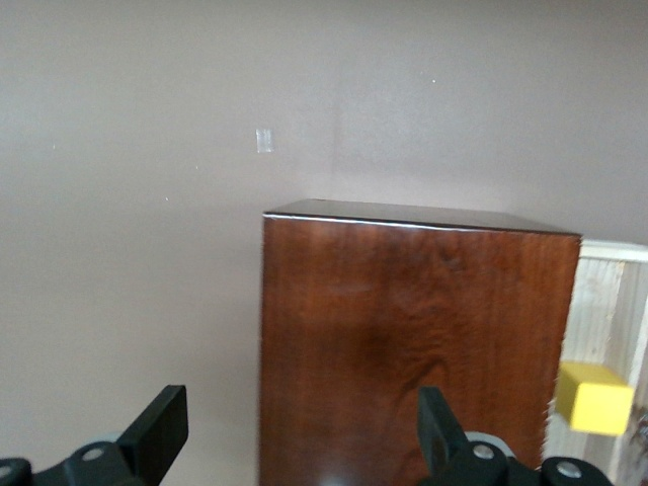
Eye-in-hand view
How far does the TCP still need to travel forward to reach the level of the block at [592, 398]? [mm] 194 mm
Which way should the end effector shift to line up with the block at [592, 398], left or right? right
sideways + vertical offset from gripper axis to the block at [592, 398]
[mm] 260 mm right / 97 mm down
